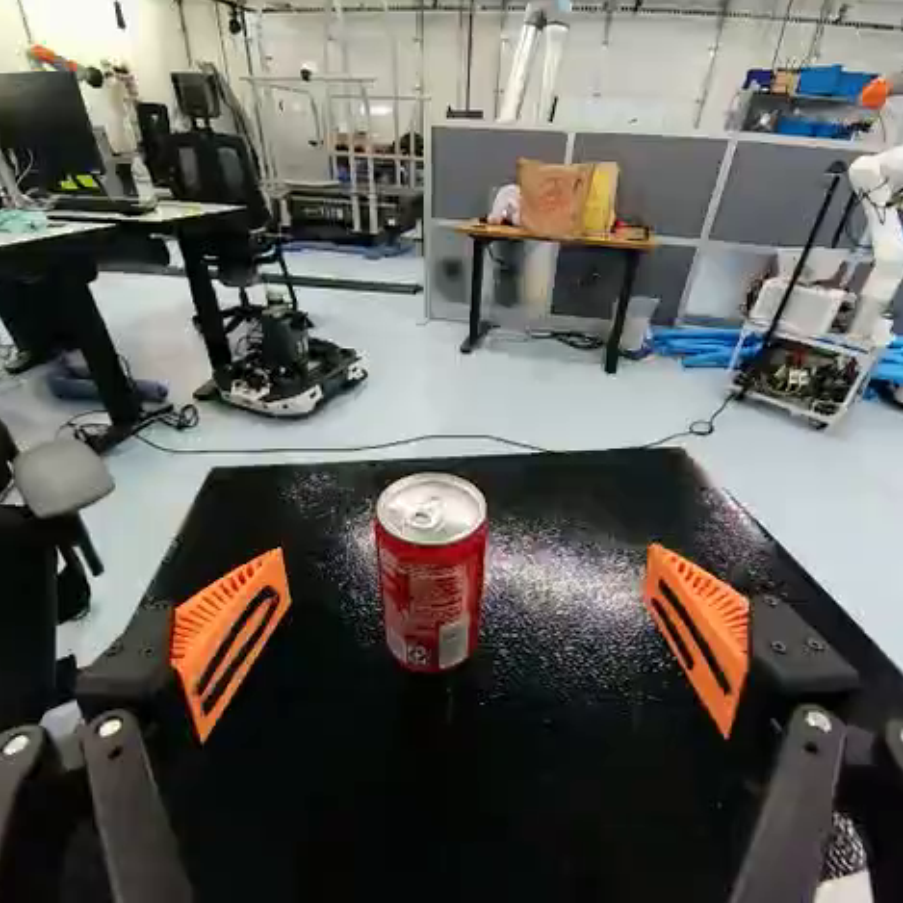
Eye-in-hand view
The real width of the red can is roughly 5.2 cm.
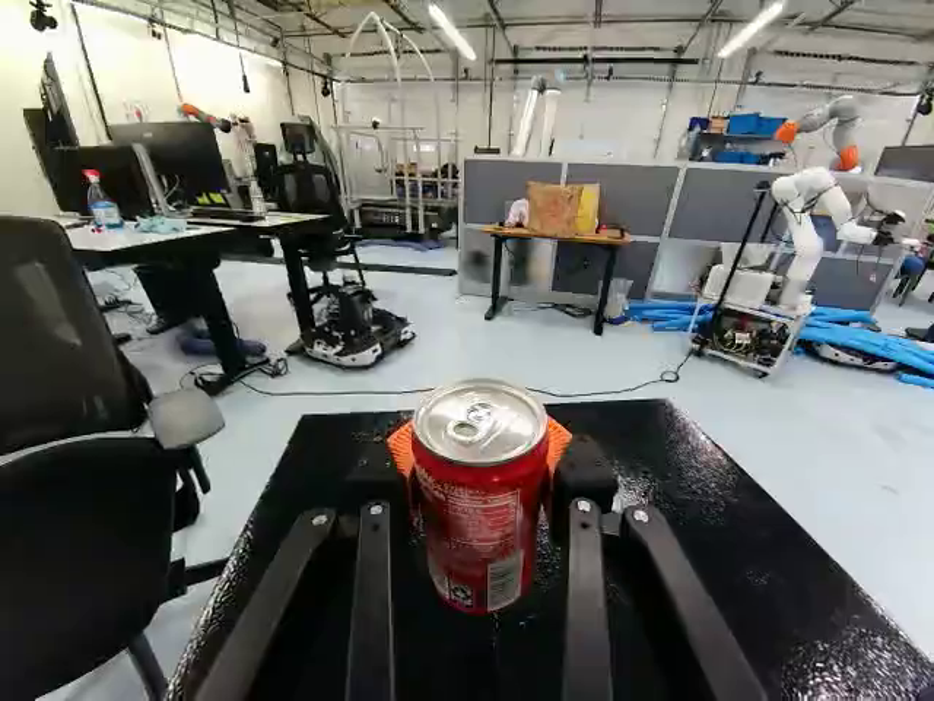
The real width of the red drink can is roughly 4.7 cm.
